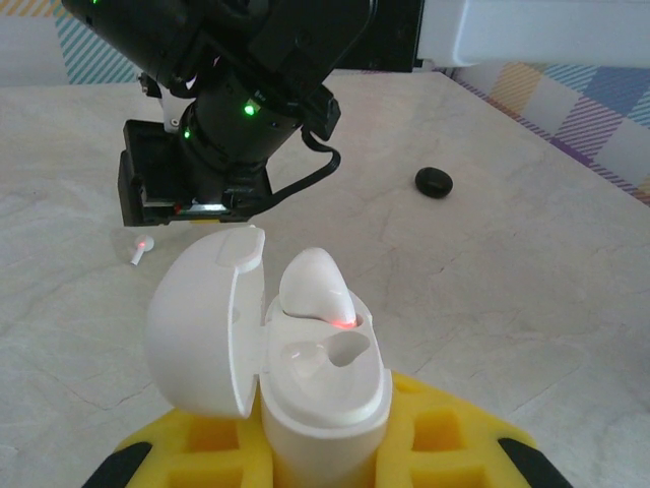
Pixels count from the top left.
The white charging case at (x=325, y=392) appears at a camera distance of 6.1 centimeters.
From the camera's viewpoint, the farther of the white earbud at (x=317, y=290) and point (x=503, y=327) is point (x=503, y=327).
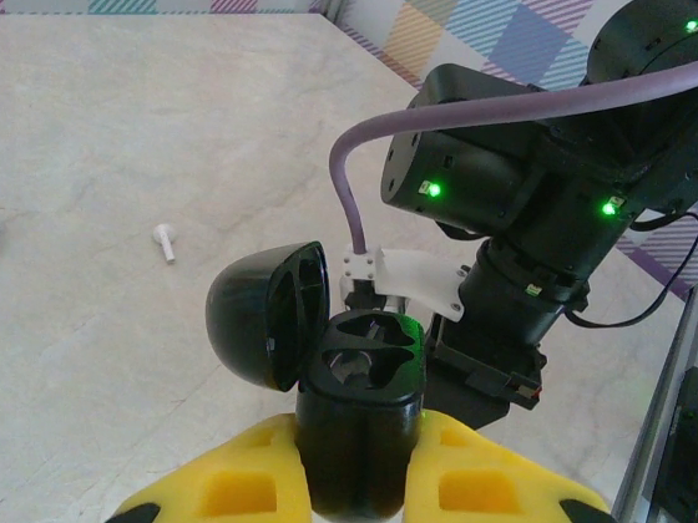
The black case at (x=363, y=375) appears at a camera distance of 8.2 centimeters.
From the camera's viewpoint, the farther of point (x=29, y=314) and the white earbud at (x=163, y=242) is the white earbud at (x=163, y=242).
